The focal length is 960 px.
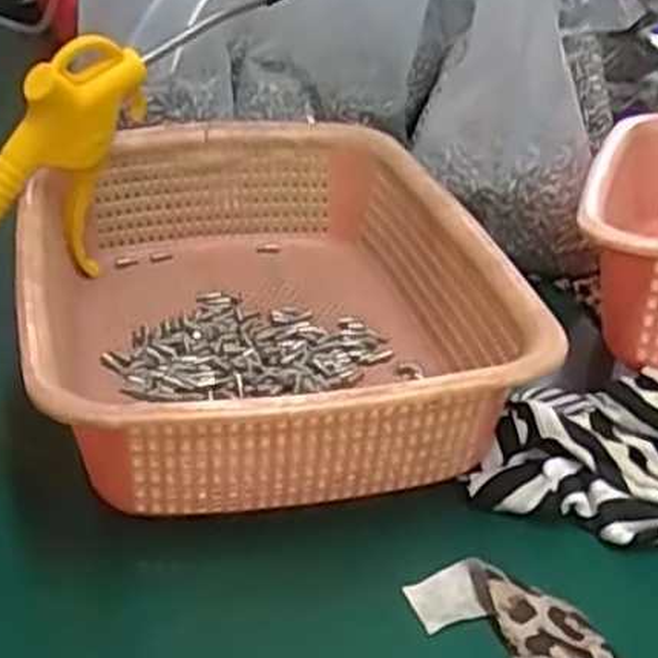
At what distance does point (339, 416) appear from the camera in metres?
0.360

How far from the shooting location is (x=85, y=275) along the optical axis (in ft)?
1.842

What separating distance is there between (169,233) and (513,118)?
0.696ft

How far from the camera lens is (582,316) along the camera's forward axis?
595 mm

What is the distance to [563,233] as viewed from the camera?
1.917ft

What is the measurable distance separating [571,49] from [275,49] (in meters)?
0.216

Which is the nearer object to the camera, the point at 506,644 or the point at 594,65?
the point at 506,644

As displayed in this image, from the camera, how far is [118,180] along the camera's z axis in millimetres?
569

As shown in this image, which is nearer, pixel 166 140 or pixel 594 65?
pixel 166 140

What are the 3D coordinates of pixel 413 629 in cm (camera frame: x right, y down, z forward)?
(3.1, 11.2, 34.9)

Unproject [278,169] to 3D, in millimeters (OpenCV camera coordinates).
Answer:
(-31, -95, 591)

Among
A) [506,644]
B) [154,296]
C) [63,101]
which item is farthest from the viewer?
[154,296]

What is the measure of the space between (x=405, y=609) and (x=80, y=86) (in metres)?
0.312

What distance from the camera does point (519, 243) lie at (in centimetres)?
58.7

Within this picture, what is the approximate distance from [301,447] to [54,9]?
0.791m

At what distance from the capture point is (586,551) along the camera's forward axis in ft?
1.299

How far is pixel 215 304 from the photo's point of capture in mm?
542

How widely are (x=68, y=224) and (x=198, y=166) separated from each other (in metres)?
0.091

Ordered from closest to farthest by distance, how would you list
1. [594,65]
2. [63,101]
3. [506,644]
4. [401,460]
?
[506,644], [401,460], [63,101], [594,65]

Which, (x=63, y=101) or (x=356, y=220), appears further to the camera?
(x=356, y=220)

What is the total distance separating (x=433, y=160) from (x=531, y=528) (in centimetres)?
26.6

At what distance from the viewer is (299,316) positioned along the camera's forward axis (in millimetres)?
539

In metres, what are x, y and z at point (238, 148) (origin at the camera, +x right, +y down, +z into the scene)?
(-0.055, -0.107, 0.582)
